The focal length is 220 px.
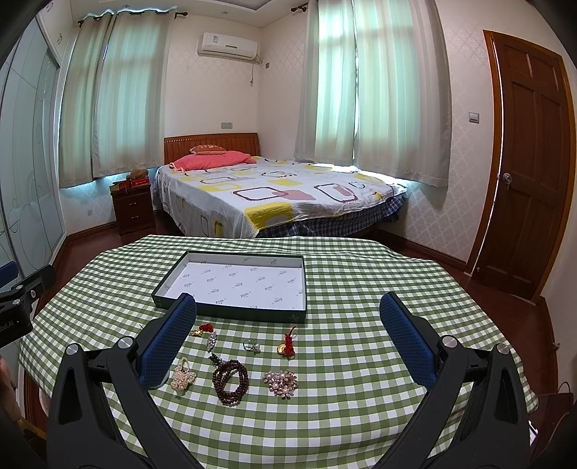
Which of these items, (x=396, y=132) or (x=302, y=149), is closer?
(x=396, y=132)

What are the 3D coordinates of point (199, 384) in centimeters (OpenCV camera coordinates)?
(-13.8, 23.4, 26.5)

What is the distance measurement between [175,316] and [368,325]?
1.320ft

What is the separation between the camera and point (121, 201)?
179.4cm

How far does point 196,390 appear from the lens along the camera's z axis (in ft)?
0.831

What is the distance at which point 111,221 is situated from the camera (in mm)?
2036

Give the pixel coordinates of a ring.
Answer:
(251, 345)

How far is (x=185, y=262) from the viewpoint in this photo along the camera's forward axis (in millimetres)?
572

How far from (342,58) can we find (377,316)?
7.316 feet

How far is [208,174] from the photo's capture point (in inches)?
68.30

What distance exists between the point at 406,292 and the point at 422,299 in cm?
4.7

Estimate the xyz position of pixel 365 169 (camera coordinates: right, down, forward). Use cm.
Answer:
(68.8, -56.4, 185.8)

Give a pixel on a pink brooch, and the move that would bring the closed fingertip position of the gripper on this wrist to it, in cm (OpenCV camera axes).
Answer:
(280, 382), offset (-1.2, 18.8, 14.8)

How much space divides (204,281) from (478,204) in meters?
1.834

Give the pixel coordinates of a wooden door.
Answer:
[530, 162]

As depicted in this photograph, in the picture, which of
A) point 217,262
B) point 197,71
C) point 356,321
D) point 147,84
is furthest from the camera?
point 197,71

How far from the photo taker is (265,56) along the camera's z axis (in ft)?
8.136

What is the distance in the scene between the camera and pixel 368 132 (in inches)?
67.56

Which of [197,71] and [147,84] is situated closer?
[147,84]

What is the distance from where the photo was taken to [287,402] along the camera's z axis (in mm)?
252
